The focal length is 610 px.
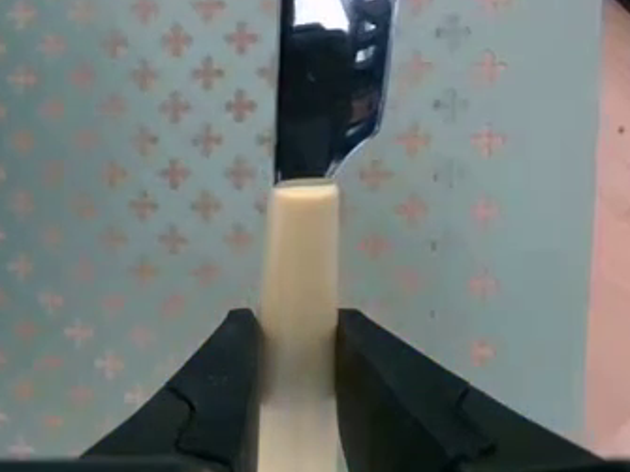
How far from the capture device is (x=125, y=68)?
140 mm

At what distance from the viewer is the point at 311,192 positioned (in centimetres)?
9.6

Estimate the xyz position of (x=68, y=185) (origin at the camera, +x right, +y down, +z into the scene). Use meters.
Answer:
(-0.060, -0.012, 0.142)

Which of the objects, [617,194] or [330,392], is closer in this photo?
[330,392]

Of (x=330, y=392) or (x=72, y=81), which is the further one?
(x=72, y=81)

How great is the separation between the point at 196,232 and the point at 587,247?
8.7 cm

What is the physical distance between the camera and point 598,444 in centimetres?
29.4

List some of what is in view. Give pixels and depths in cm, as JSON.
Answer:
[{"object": "cream-handled knife", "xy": [328, 78], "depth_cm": 13.6}]

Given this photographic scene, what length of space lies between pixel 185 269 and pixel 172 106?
39 mm

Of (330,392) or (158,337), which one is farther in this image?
(158,337)

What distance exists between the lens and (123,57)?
5.50 inches

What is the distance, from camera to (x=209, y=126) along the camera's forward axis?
0.140m

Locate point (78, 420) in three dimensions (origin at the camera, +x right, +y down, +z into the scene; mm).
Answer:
(-60, 46, 146)

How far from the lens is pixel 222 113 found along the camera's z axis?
0.140 meters

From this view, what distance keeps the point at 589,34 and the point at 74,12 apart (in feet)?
0.382

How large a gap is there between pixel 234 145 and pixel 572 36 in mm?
77

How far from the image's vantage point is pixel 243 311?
0.344 ft

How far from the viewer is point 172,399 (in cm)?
6.9
